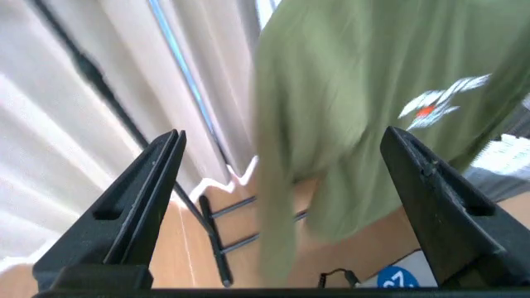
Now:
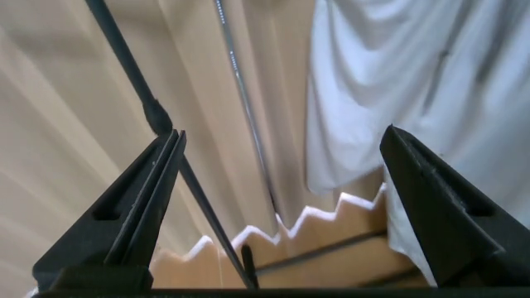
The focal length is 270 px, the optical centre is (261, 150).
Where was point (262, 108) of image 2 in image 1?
[194, 63]
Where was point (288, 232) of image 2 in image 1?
[240, 179]
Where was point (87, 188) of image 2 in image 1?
[36, 154]
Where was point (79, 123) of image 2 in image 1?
[13, 88]
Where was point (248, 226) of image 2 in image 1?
[203, 179]
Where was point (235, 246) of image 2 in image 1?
[193, 198]
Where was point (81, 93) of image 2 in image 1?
[9, 56]
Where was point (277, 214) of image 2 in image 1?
[228, 165]
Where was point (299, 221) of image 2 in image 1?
[249, 169]
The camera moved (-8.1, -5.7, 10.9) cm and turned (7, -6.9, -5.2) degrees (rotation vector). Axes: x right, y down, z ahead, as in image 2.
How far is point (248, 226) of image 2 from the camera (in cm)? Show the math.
In image 1: (203, 179)
Lens distortion: small
Without the rotation = (203, 179) rotated by (-7, 6.9, 5.2) degrees = (232, 208)
Parallax in y = 208 - 226 = -18 px
Pixels from centre = 208 - 150 = 58 px
Depth = (focal length * move down - pixels from centre * move ahead) / parallax = (270 * (-5.7) - 58 * 10.9) / (-18) = (-1539 - 632.2) / (-18) = -2171.2 / (-18) = 120.6 cm
